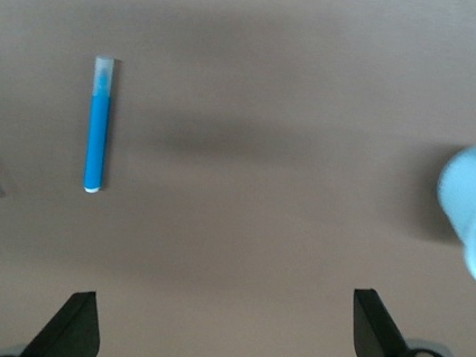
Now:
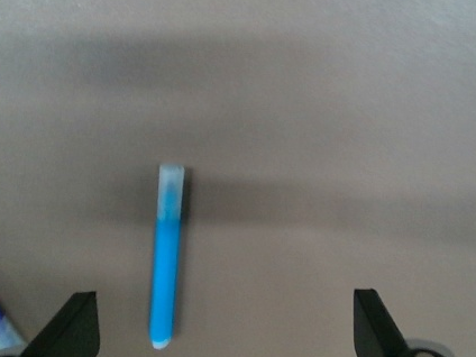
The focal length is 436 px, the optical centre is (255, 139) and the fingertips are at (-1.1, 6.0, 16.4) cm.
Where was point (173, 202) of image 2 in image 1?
[105, 83]
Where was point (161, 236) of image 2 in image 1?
[95, 108]
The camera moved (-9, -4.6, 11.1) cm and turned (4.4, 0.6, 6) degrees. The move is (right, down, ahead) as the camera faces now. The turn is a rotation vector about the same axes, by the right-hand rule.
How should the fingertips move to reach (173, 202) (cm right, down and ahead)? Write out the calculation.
Same point in image 1: (105, 83)
Lens distortion: small
With the camera's turn undone = (105, 83) rotated by (-4.4, -0.6, -6) degrees = (97, 133)
Shift in x = 97 - 173 = -76 px
Pixels from centre = 97 - 255 = -158 px
Depth = (focal length × move right - pixels from centre × move ahead) / shift = (436 × (-9) - (-158) × 11.1) / (-76) = (-3924 - (-1753.8)) / (-76) = -2170.2 / (-76) = 28.6 cm
Right of the camera = (x - centre x) × depth / focal length = (173 - 255) × 28.6 / 436 = -5.4 cm
Down from the camera = (y - centre y) × depth / focal length = (202 - 139) × 28.6 / 436 = 4.1 cm
From the fingertips = (right, down, depth) - fingertips = (-5.4, 4.1, 28.6) - (-1.1, 6.0, 16.4) = (-4.3, -1.9, 12.2) cm
Would the fingertips close on that exact spot? no
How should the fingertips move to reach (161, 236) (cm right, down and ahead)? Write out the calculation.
Same point in image 1: (95, 108)
Lens distortion: small
With the camera's turn undone = (95, 108) rotated by (-4.4, -0.6, -6) degrees = (89, 159)
Shift in y = 159 - 236 = -77 px
Pixels from centre = 159 - 139 = 20 px
Depth = (focal length × move down - pixels from centre × move ahead) / shift = (436 × (-4.6) - 20 × 11.1) / (-77) = (-2005.6 - 222) / (-77) = -2227.6 / (-77) = 28.9 cm
Right of the camera = (x - centre x) × depth / focal length = (161 - 255) × 28.9 / 436 = -6.2 cm
Down from the camera = (y - centre y) × depth / focal length = (236 - 139) × 28.9 / 436 = 6.4 cm
From the fingertips = (right, down, depth) - fingertips = (-6.2, 6.4, 28.9) - (-1.1, 6.0, 16.4) = (-5.1, 0.4, 12.5) cm
Would the fingertips close on that exact spot? no
